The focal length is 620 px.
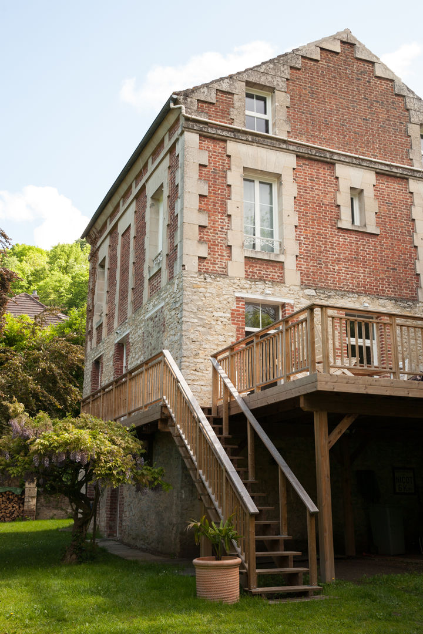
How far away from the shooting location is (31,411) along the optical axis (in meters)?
22.0

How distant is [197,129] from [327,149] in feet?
10.7

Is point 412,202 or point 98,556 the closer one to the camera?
point 98,556

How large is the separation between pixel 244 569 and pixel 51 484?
435 cm

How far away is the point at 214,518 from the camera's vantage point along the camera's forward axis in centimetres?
869

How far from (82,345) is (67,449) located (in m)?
19.1

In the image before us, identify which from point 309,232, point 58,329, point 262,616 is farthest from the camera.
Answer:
point 58,329

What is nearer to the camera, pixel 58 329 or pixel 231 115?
pixel 231 115

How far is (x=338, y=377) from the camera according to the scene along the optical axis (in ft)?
27.9

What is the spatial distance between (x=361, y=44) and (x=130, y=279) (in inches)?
340

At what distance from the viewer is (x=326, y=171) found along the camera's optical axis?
49.3ft

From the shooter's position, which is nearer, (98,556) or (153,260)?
(98,556)

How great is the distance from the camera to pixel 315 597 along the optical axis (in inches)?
299

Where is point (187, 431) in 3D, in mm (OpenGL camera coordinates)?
(-396, -1864, -10125)

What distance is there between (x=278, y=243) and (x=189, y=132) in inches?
125

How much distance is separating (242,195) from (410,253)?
15.0 feet

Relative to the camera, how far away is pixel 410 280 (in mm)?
15125

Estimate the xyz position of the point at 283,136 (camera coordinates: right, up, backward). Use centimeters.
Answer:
(169, 425, -1469)

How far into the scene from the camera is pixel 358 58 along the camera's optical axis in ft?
52.9

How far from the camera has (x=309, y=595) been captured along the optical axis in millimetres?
7609

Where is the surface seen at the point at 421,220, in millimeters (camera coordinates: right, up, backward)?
(5261, 2421, -15625)

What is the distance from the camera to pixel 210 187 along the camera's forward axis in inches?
543

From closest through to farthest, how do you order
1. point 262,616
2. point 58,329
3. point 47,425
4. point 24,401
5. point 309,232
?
point 262,616 → point 47,425 → point 309,232 → point 24,401 → point 58,329
